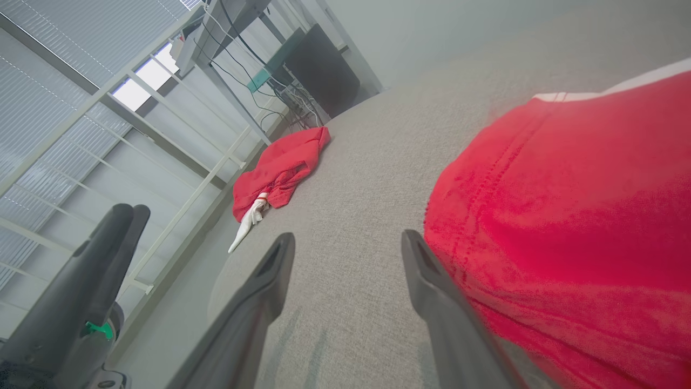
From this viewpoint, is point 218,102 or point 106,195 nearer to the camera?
point 106,195

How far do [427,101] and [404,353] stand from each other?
27.5 centimetres

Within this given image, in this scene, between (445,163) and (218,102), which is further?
(218,102)

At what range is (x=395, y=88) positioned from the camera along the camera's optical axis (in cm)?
42.4

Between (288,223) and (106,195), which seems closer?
(288,223)

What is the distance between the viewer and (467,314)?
6.9cm

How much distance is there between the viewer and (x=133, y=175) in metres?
1.896

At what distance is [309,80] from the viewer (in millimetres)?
1425

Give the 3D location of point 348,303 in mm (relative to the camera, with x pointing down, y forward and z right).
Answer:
(69, 212, 2)

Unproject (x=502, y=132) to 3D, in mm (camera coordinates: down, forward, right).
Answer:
(-42, 129, 77)

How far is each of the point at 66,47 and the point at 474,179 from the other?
102.34 inches

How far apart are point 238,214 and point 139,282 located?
1926 millimetres

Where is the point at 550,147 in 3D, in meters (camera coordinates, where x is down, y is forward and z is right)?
(-0.031, 0.112, 0.089)

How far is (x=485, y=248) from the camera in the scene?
0.100m

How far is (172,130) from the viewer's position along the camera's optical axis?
2.021 m

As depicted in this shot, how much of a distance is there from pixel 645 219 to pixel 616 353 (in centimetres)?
4.0

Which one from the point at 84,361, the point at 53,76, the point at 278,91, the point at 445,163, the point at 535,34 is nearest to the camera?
the point at 84,361

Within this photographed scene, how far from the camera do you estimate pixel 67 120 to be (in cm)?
162.6

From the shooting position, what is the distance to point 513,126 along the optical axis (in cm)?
12.9

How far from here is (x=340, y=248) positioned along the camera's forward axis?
0.253 meters

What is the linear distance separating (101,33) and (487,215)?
265.2 centimetres

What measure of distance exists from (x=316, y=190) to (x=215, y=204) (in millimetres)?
2088

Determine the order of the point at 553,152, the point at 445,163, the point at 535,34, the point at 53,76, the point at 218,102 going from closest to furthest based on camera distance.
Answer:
the point at 553,152
the point at 445,163
the point at 535,34
the point at 53,76
the point at 218,102
